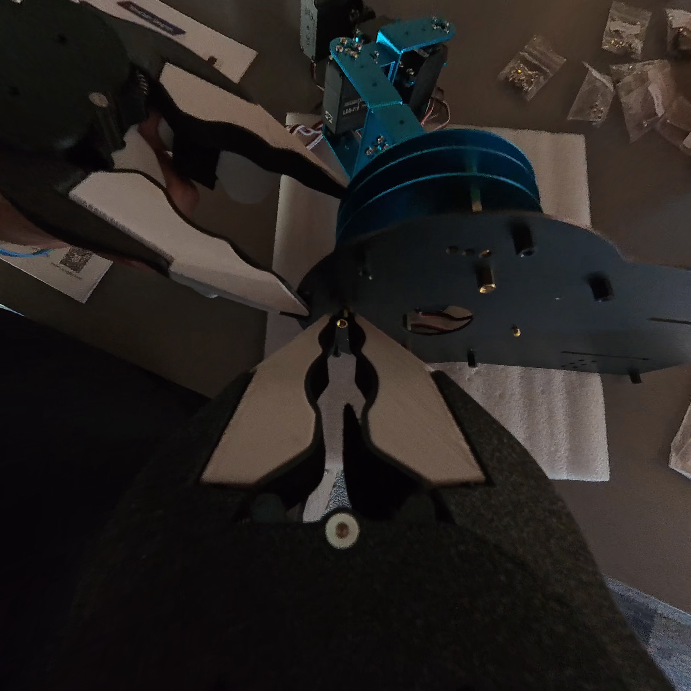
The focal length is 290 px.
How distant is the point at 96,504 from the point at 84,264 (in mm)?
209

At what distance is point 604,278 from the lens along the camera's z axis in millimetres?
119

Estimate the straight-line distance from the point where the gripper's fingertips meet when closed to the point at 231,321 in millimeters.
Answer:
133

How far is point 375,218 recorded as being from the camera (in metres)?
0.140

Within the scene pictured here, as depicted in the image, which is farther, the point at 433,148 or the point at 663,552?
the point at 663,552

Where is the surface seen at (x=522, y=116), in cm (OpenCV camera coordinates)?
(17.0, -22.0, 27.9)

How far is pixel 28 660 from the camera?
95 millimetres

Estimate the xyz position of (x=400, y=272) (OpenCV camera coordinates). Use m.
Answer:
(0.024, -0.031, 0.123)

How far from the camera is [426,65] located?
0.741ft

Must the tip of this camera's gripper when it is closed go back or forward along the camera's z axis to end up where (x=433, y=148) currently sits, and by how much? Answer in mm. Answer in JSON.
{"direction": "back", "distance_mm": 18}

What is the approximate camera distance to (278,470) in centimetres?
6.6

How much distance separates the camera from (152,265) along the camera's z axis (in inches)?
4.70

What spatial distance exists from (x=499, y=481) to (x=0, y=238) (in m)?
0.259

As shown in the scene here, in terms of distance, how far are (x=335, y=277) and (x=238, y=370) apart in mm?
148

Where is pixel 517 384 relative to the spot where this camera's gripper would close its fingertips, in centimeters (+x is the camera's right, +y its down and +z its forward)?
(14.3, 4.7, 8.7)

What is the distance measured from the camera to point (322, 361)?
0.339 feet

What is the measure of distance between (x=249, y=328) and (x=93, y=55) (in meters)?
0.165

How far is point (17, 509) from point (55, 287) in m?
0.207

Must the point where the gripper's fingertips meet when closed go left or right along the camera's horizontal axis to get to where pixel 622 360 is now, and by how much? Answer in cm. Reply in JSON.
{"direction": "right", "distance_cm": 20.2}

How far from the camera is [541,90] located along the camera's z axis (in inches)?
11.18

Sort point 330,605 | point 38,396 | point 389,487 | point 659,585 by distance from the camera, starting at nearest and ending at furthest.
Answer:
1. point 330,605
2. point 389,487
3. point 38,396
4. point 659,585

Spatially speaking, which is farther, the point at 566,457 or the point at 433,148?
the point at 566,457

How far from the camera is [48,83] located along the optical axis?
0.353ft

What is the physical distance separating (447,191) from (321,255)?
141 millimetres

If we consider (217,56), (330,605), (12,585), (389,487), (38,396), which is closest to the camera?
(330,605)

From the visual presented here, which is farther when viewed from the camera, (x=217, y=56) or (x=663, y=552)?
(x=217, y=56)

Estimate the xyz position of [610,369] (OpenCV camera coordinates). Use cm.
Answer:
(21.4, 1.9, 23.4)
